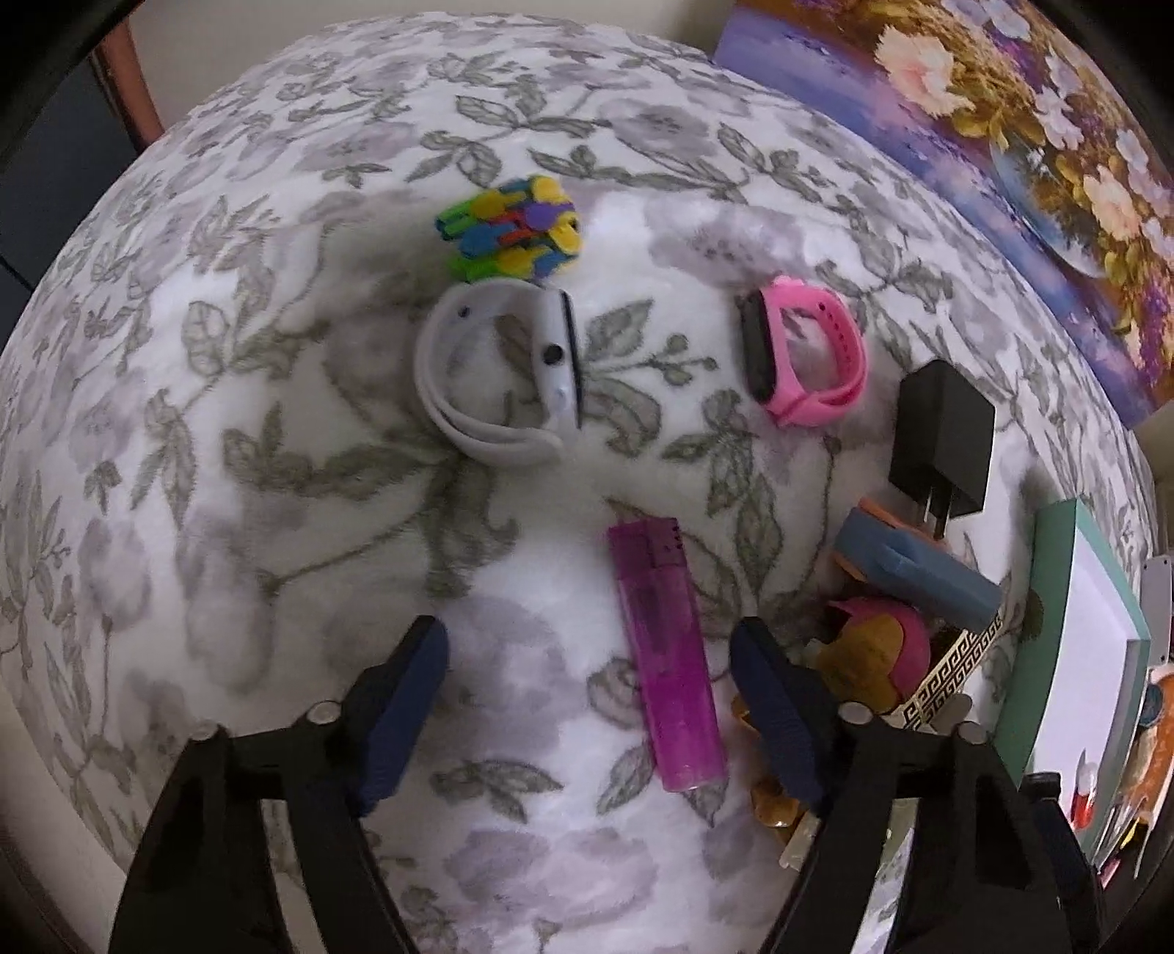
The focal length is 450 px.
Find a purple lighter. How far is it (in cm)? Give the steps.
Location: (658, 601)
Edge pixels: (634, 661), (703, 647)
Size in pixels = √((703 - 634)² + (661 - 647)²) = 70 px
Real size ≈ 2.0 cm
Depth = focal length · real size / size in pixels = 450 · 2.0 / 70 = 12.9 cm
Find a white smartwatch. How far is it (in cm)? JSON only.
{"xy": [462, 310], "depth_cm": 13.0}
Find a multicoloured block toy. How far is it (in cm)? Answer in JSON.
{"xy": [519, 230], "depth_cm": 12.0}
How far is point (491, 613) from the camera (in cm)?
12.4
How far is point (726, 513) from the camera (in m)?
0.14
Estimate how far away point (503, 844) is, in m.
0.11
